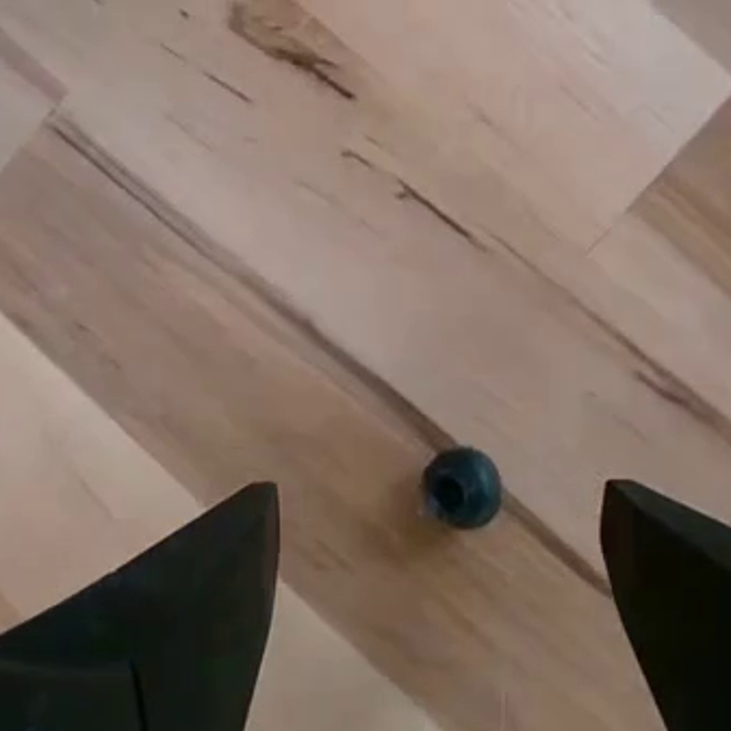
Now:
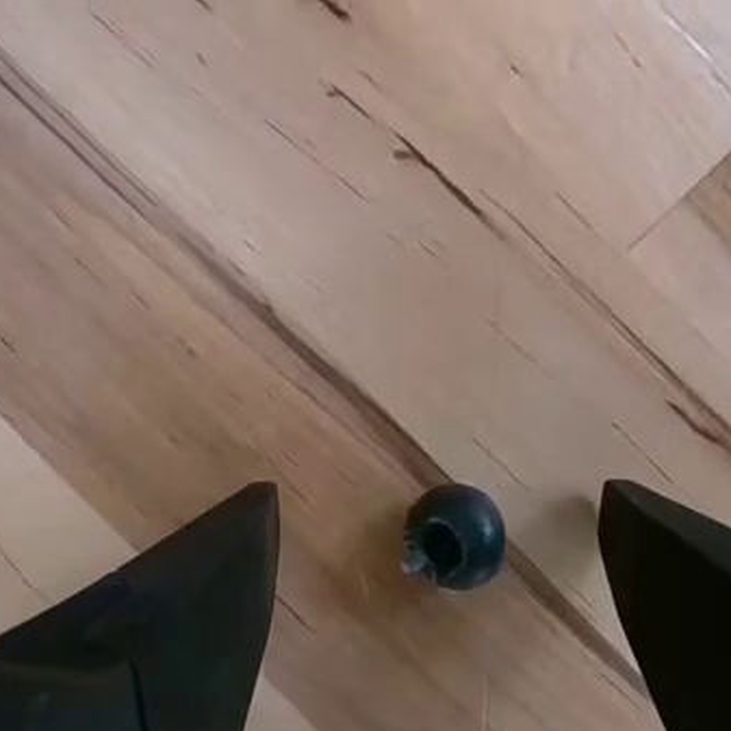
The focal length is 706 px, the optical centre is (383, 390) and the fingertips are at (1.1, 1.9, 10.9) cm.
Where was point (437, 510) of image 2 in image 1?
[443, 466]
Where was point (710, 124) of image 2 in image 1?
[646, 146]
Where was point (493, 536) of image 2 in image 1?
[491, 485]
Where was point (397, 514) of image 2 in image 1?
[414, 475]
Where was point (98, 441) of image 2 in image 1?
[186, 435]
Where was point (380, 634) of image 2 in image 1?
[408, 574]
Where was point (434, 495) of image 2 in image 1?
[443, 457]
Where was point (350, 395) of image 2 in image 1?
[374, 386]
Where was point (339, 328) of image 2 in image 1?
[363, 333]
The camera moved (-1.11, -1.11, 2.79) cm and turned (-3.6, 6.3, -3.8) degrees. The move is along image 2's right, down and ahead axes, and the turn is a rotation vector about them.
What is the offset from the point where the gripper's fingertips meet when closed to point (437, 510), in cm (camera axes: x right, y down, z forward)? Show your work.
Match in image 1: (443, 466)
Lens distortion: small
Without the rotation = (443, 466) rotated by (3.6, -6.3, 3.8) degrees = (361, 422)
Shift in y = 422 − 510 = -88 px
Pixels from centre = 422 − 390 = 32 px
Depth = (focal length × move down − pixels from centre × move ahead) ÷ shift = (706 × (-1.11) − 32 × 2.79) ÷ (-88) = (-783.66 − 89.28) ÷ (-88) = -872.94 ÷ (-88) = 9.9 cm
Right of the camera = (x − centre x) × depth ÷ focal length = (437 − 383) × 9.9 ÷ 706 = 0.8 cm
Down from the camera = (y − centre y) × depth ÷ focal length = (510 − 390) × 9.9 ÷ 706 = 1.7 cm
Offset = (right, down, depth) − fingertips = (0.8, 1.7, 9.9) − (1.1, 1.9, 10.9) = (-0.3, -0.2, -1.0) cm
Between the fingers? yes
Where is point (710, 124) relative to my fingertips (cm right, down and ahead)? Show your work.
Match in image 1: (646, 146)
Lens distortion: small
Without the rotation = (646, 146) rotated by (3.6, -6.3, 3.8) degrees = (582, 120)
Shift in x = 582 − 710 = -128 px
Pixels from centre = 582 − 383 = 199 px
Depth = (focal length × move right − pixels from centre × move ahead) ÷ shift = (706 × (-1.11) − 199 × 2.79) ÷ (-128) = (-783.66 − 555.21) ÷ (-128) = -1338.87 ÷ (-128) = 10.5 cm
Right of the camera = (x − centre x) × depth ÷ focal length = (710 − 383) × 10.5 ÷ 706 = 4.9 cm
Down from the camera = (y − centre y) × depth ÷ focal length = (124 − 390) × 10.5 ÷ 706 = -4.0 cm
Offset = (right, down, depth) − fingertips = (4.9, -4.0, 10.5) − (1.1, 1.9, 10.9) = (3.8, -5.9, -0.4) cm
Between the fingers? no
